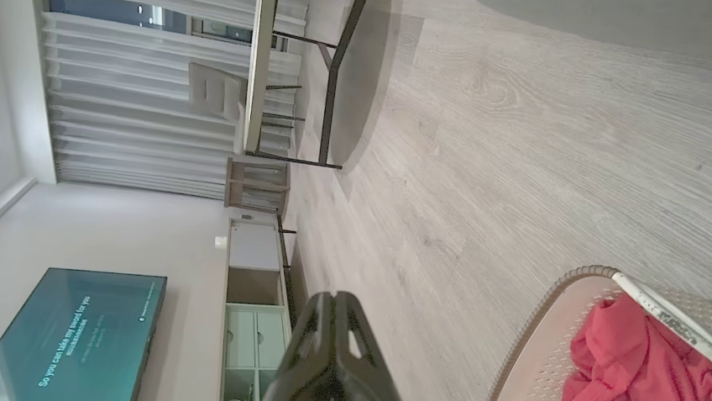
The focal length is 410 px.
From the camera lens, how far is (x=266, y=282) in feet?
8.362

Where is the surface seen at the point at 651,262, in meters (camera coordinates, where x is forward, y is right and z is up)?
(0.520, 0.360, -0.077)

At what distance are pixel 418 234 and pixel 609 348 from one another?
0.715 metres

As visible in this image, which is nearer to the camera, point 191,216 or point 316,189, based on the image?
point 316,189

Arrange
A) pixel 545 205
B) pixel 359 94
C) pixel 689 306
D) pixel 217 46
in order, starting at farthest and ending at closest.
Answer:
pixel 217 46, pixel 359 94, pixel 545 205, pixel 689 306

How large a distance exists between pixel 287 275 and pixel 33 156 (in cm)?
301.8

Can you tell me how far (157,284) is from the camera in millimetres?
2915

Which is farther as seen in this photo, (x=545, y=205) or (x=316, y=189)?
(x=316, y=189)

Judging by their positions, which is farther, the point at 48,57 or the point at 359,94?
the point at 48,57

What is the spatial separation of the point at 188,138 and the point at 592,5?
4434 millimetres

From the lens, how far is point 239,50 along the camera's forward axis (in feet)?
13.284

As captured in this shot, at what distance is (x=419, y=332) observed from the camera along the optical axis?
1.072m

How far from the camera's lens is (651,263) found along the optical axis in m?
0.519

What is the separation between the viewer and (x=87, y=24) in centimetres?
374.6

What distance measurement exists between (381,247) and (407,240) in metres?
0.209

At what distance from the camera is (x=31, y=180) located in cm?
402.9

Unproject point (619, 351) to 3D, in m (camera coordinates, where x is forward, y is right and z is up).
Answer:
(0.433, 0.273, -0.158)

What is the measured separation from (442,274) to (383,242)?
41.6 cm

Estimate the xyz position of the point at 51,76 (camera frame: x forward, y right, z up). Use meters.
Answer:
(3.841, -2.894, 1.184)

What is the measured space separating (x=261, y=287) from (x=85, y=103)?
9.601ft

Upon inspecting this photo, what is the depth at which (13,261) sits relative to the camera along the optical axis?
9.707 feet

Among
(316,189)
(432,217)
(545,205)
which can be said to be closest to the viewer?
(545,205)

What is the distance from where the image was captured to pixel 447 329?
3.070 feet
